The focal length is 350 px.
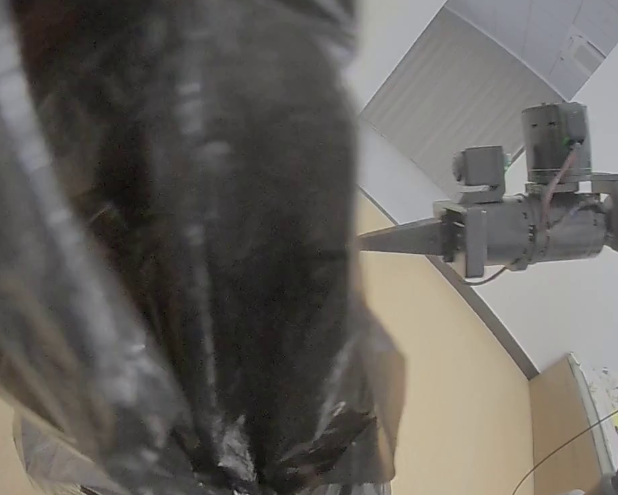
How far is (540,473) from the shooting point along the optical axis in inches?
49.21

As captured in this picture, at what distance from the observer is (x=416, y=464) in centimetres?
86.0

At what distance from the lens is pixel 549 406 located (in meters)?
1.653

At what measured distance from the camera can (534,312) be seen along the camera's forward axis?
194.5 cm
